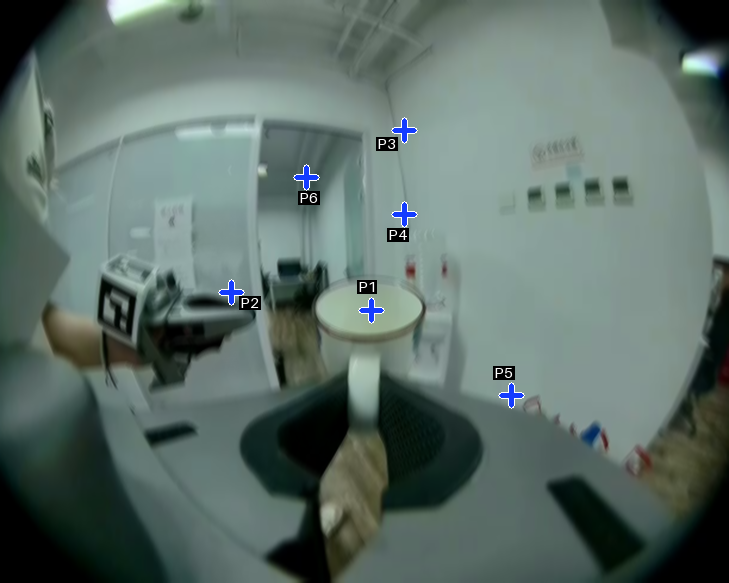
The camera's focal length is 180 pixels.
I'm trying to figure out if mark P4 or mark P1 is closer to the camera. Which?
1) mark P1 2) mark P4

1)

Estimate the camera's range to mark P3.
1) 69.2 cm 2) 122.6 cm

2)

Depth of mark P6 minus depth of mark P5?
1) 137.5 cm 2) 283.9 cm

2)

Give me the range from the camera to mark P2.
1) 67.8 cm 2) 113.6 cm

2)

